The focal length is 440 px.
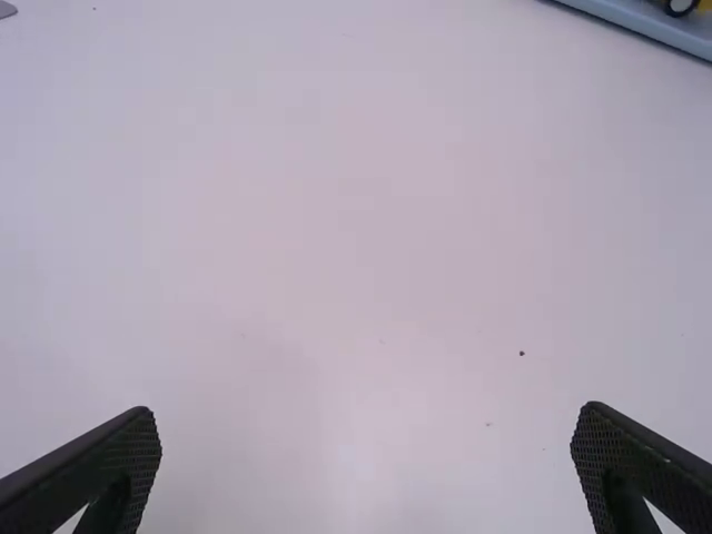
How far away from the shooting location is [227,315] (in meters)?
0.182

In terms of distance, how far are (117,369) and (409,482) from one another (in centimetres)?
11.6

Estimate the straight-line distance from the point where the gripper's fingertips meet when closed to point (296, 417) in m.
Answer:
0.075

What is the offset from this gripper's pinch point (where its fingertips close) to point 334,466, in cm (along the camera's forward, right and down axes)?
(5.9, -1.2, 3.5)

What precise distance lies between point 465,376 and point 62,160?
0.222 meters

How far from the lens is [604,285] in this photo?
0.220 m

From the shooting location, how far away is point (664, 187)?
0.273 m

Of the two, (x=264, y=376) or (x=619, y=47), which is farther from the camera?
(x=619, y=47)

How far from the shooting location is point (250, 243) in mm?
204

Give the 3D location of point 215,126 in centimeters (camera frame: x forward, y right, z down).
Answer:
(24.7, -8.6, -8.3)

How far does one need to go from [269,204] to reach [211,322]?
69 mm

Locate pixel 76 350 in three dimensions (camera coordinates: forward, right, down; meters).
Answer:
(0.164, -0.111, 0.030)

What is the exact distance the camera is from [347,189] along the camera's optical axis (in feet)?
0.761

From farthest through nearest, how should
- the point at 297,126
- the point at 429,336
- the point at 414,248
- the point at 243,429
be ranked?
the point at 297,126 → the point at 414,248 → the point at 429,336 → the point at 243,429

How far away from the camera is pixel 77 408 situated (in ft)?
0.502

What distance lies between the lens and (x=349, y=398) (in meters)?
0.169

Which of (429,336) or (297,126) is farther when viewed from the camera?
(297,126)

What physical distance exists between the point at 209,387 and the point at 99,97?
0.192 m

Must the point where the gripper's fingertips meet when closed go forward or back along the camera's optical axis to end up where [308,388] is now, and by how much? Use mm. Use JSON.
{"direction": "forward", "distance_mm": 74}

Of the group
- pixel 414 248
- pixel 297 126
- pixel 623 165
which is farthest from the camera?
pixel 623 165

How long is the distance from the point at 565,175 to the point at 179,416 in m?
0.246

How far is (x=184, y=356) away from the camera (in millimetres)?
169

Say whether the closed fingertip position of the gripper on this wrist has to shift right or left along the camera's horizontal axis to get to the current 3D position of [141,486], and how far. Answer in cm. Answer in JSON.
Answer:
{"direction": "left", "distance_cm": 4.6}

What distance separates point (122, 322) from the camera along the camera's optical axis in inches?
6.84

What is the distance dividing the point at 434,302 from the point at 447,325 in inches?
0.50

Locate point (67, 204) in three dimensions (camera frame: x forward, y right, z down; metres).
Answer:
(0.203, -0.141, -0.032)

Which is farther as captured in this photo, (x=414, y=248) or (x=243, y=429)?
(x=414, y=248)
